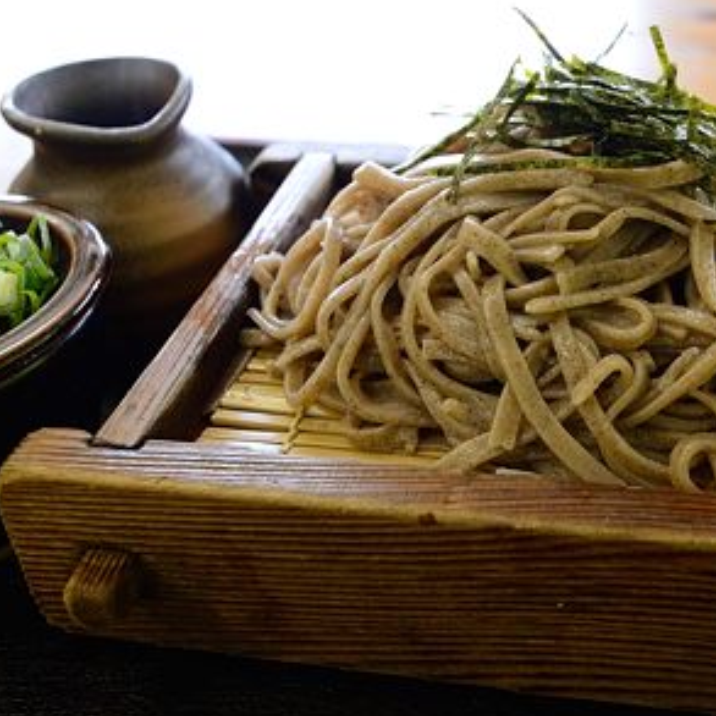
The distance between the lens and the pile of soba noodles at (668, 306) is 9.9 inches.
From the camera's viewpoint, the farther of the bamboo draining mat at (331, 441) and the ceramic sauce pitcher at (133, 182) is the ceramic sauce pitcher.
